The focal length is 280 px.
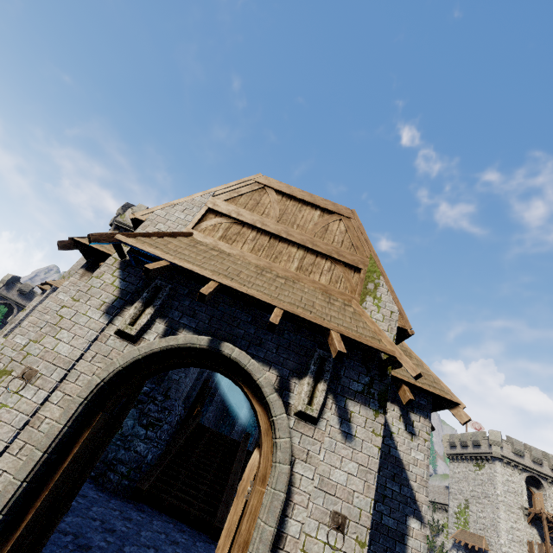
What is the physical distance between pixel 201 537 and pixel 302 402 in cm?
844

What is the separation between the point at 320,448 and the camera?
4676mm

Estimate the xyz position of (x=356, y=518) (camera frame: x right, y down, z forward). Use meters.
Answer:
(1.21, 3.68, 4.20)

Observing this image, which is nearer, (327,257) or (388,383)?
(388,383)

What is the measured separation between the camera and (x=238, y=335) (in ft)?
18.1

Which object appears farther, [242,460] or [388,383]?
[242,460]

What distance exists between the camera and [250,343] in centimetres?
546

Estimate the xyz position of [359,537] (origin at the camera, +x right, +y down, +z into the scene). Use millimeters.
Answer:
(1219, 3862, 4086)

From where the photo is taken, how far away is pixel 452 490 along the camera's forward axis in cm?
4256

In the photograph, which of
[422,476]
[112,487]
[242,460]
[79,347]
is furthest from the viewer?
[242,460]

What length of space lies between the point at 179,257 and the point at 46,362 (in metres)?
2.81

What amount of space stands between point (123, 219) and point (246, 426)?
30397 millimetres

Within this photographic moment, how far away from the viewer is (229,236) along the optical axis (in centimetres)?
691

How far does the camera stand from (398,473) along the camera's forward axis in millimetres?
7285

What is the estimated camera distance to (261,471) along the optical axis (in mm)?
4434

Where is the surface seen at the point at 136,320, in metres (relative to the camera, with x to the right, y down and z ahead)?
(-2.69, 0.84, 5.30)

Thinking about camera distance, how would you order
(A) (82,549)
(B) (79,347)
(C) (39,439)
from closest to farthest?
(C) (39,439) < (B) (79,347) < (A) (82,549)

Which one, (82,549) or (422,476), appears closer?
(82,549)

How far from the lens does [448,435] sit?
47281mm

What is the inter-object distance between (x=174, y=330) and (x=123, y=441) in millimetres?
8582

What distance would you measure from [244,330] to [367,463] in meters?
3.13

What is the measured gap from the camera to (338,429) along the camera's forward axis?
484 cm

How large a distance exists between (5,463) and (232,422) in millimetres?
33293
